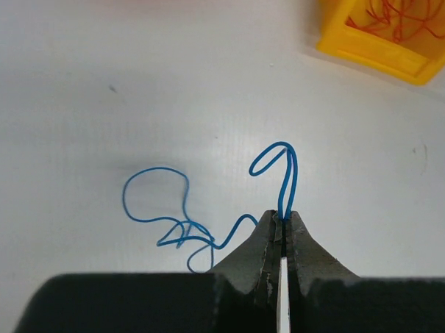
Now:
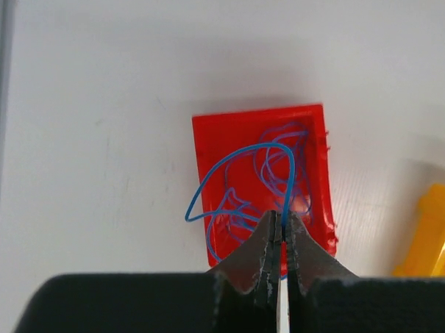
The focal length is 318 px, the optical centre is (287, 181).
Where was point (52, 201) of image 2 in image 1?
out of view
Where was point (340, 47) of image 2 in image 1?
out of view
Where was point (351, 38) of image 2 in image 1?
out of view
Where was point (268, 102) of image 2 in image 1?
out of view
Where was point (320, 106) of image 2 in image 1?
out of view
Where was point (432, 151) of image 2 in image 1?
out of view
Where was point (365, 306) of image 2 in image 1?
on the gripper
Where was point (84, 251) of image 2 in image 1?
out of view
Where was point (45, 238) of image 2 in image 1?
out of view
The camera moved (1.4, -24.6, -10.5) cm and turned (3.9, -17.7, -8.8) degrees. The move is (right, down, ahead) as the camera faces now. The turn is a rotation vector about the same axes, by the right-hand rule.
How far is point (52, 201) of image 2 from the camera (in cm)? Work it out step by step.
Match in image 1: out of view, so can't triangulate
Depth by eye ~ 37.3 cm
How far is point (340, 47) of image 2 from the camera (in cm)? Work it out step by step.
Match in image 1: out of view, so can't triangulate
Depth by eye ~ 36.1 cm
